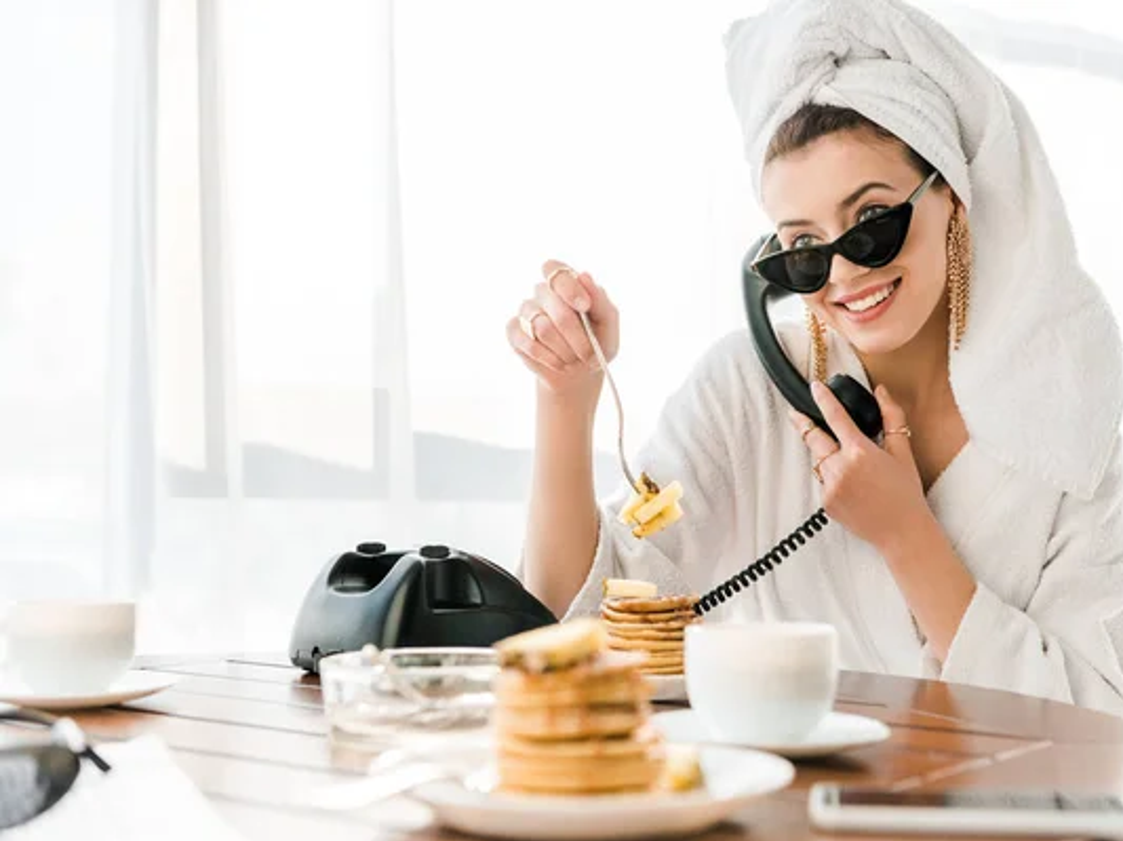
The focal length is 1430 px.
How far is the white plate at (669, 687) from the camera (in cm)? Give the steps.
Edge pixels: (648, 689), (686, 689)
Actual span ≈ 3.0 cm
Span in the image = 686 - 648 = 38 px
Depth = focal length · actual span / span in the image = 1430 · 3.0 / 38 = 112.9 cm
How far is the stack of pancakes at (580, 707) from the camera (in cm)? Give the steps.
Edge pixels: (495, 764), (690, 764)
Actual span ≈ 8.9 cm
Span in the image = 690 - 495 = 195 px
Depth = focal length · actual span / span in the image = 1430 · 8.9 / 195 = 65.3 cm
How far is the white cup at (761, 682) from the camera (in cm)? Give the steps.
Edge pixels: (684, 674), (838, 674)
Actual span ≈ 9.0 cm
Span in the image = 838 - 684 = 154 px
Depth = focal length · actual span / span in the image = 1430 · 9.0 / 154 = 83.6 cm
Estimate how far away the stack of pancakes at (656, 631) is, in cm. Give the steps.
Edge pixels: (600, 616), (701, 617)
Actual span ≈ 8.1 cm
Span in the image = √((701 - 600)² + (617 - 616)²) = 101 px
Depth = focal length · actual span / span in the image = 1430 · 8.1 / 101 = 114.7 cm
